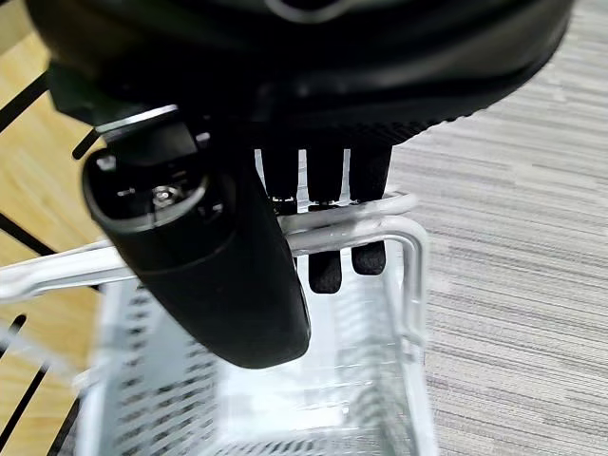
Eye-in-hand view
Estimate how far from the lens the spot at pixel (512, 310) is. Give it in centimetres. No need to be exact.
Answer: 67
please estimate depth for the spot at pixel (571, 144)
Give it in centimetres. No need to be exact.
Answer: 95
farther from camera: the spot at pixel (285, 241) or the spot at pixel (153, 237)?
Answer: spot at pixel (285, 241)
Which one is closer to the lens, the spot at pixel (275, 440) or the spot at pixel (251, 265), in this image?
Answer: spot at pixel (251, 265)
